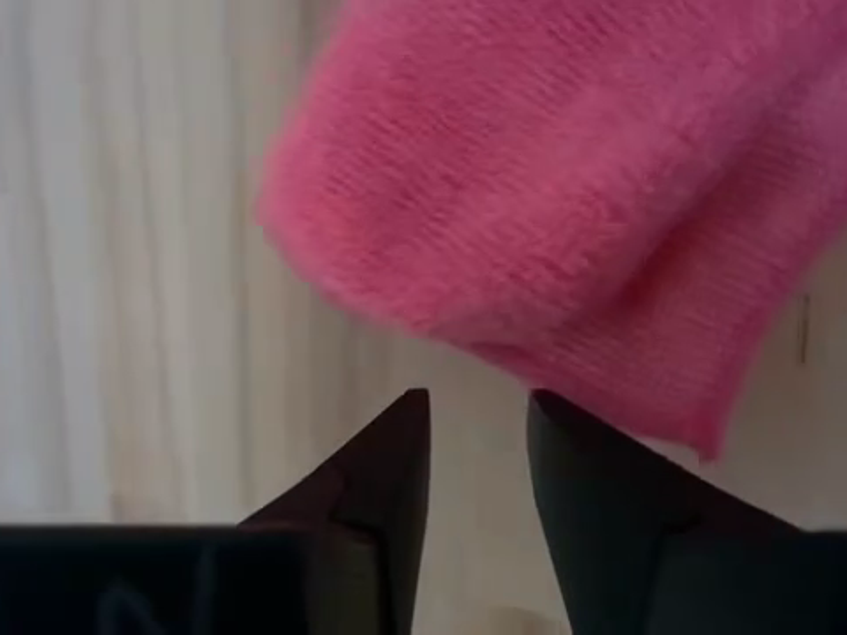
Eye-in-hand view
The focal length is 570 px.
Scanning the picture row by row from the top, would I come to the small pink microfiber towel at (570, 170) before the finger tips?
yes
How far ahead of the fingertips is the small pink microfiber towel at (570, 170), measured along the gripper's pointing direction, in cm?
1.4
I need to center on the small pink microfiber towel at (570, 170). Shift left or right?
right
